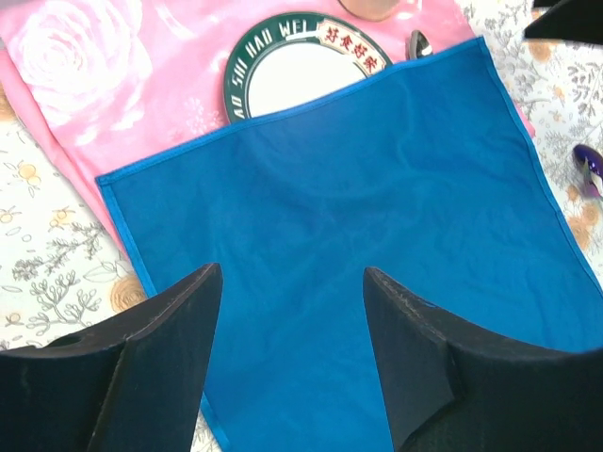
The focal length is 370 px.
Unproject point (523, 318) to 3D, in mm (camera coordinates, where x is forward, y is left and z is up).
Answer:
(427, -268, -104)

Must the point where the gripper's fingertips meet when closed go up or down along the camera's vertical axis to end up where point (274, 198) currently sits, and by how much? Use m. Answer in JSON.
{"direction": "up", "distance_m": 0.048}

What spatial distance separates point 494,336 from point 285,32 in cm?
38.4

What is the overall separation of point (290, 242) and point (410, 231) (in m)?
0.14

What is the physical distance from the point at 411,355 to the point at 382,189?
314 mm

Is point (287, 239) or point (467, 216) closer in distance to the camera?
point (287, 239)

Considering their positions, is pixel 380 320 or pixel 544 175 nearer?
pixel 380 320

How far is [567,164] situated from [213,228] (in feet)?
1.58

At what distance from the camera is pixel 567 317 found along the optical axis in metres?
0.45

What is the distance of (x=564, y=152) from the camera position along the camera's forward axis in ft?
1.63

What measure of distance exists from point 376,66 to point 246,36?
146 millimetres

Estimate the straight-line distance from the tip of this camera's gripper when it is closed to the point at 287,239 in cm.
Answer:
20.4

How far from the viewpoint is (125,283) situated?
31.4 centimetres

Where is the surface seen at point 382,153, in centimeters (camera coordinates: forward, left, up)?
(39.3, -9.4, 8.1)

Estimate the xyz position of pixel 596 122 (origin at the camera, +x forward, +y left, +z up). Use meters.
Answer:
(0.527, -0.437, 0.154)

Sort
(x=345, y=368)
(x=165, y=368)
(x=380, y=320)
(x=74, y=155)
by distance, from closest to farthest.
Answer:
(x=165, y=368) < (x=380, y=320) < (x=74, y=155) < (x=345, y=368)

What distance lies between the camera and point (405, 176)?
399 millimetres

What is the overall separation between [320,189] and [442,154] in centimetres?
15.8

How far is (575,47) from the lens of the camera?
54.0cm

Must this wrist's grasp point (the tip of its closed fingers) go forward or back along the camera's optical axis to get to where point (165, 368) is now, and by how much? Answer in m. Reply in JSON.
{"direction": "back", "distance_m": 0.061}

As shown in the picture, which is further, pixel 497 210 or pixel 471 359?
pixel 497 210

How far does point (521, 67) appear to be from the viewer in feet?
1.64

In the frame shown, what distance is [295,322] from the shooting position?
347 mm

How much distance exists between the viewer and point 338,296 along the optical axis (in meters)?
0.36

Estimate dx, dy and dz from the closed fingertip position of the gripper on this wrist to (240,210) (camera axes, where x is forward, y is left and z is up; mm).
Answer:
(194, 48, 36)

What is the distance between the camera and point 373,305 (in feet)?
0.43

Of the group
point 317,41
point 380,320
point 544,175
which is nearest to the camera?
point 380,320
